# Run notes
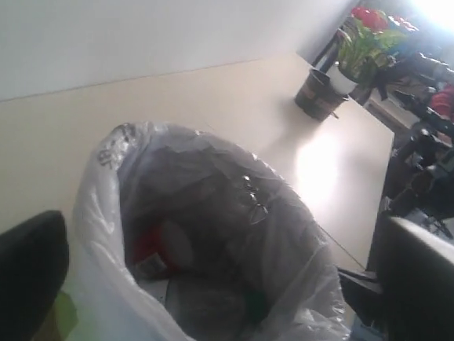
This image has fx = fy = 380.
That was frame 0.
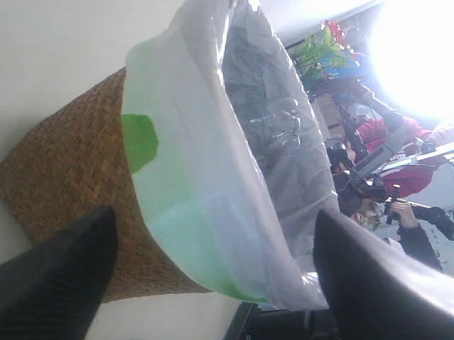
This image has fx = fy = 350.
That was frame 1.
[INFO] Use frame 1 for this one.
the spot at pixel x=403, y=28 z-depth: 223 centimeters
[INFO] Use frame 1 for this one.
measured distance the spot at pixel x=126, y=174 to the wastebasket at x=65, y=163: 6 centimeters
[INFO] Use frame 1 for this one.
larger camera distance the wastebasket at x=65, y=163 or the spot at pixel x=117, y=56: The spot at pixel x=117, y=56
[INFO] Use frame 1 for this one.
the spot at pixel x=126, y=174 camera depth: 22 centimeters
